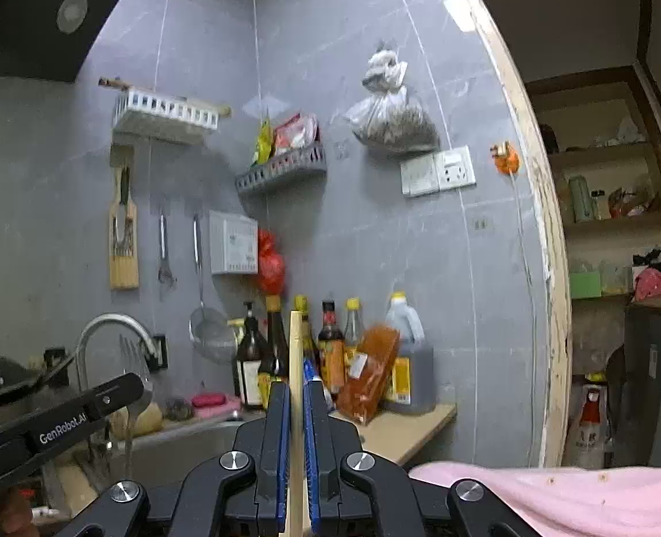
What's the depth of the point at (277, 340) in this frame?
I'd say 76.0 centimetres.
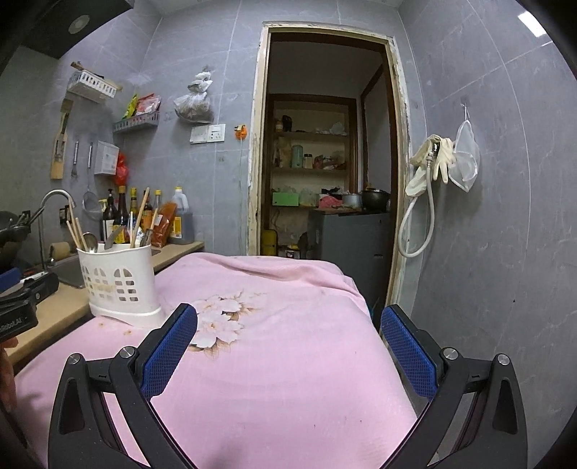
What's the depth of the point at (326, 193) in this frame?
I'd say 215.6 centimetres.
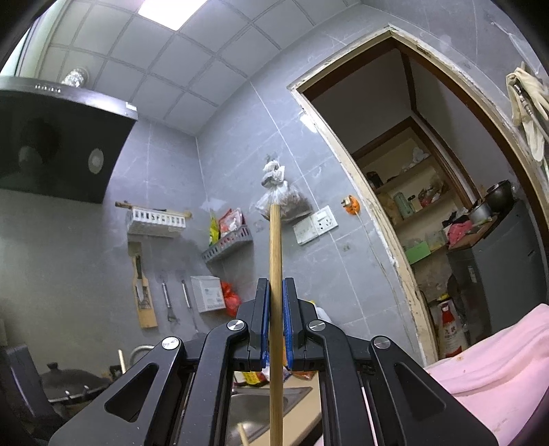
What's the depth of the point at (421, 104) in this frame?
I'd say 123.3 centimetres.
